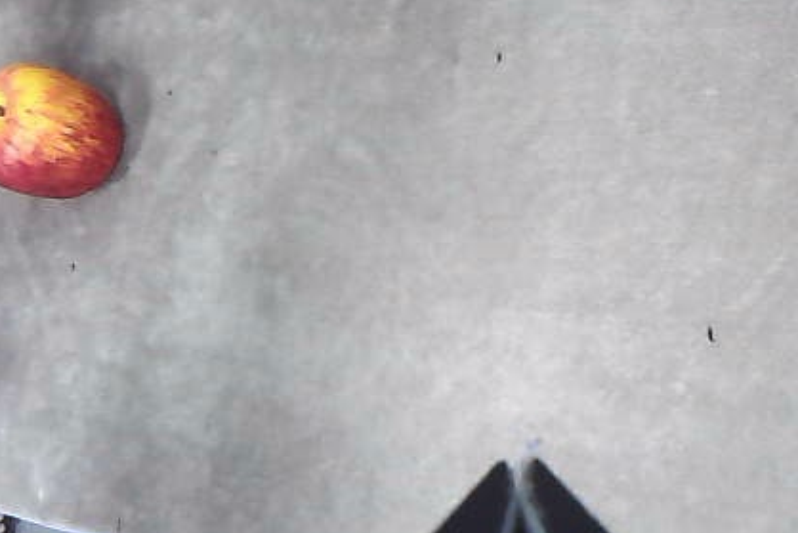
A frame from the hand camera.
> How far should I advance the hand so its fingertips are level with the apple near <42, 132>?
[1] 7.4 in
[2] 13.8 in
2
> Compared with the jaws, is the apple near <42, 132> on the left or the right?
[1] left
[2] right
1
